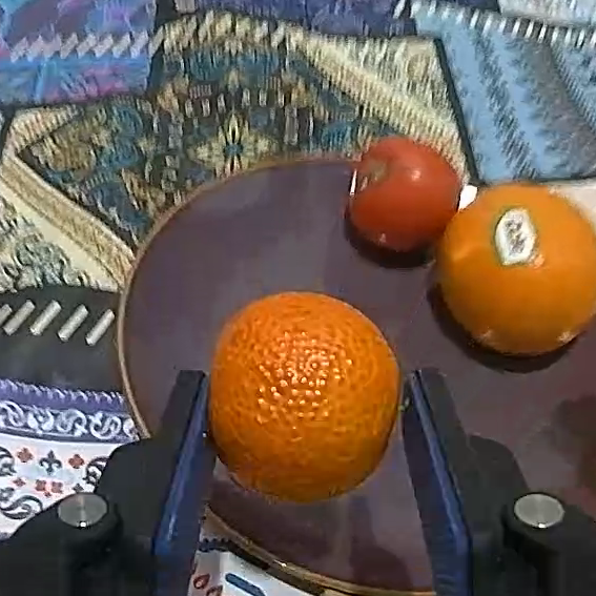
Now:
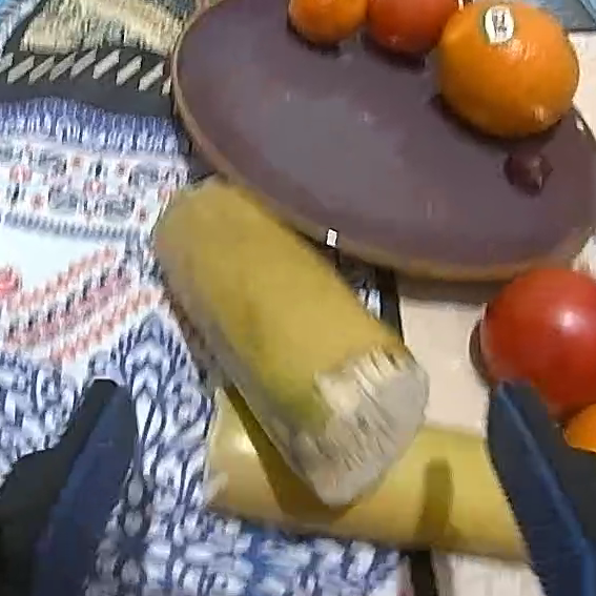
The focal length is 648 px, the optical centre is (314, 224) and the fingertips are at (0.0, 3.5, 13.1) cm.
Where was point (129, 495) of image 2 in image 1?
out of view
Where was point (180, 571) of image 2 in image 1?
out of view
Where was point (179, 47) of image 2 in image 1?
[128, 290]
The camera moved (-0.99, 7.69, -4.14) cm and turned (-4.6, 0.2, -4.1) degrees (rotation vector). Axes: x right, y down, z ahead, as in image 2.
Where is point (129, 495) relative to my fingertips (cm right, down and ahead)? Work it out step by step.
Match in image 1: out of view, so can't triangulate
Depth: about 15.9 cm
Right of the camera: about -5.0 cm
Down from the camera: about 7.3 cm
From the fingertips = (right, down, depth) - fingertips = (-5.0, 7.3, 15.9) - (0.0, 3.5, 13.1) = (-5.0, 3.8, 2.8) cm
Between the fingers? no
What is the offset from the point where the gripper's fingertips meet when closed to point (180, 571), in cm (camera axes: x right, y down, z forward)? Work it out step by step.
Match in image 1: out of view, so can't triangulate
Depth: about 14.6 cm
Right of the camera: about -3.4 cm
Down from the camera: about 8.9 cm
From the fingertips = (right, down, depth) - fingertips = (-3.4, 8.9, 14.6) - (0.0, 3.5, 13.1) = (-3.4, 5.4, 1.5) cm
Between the fingers? no
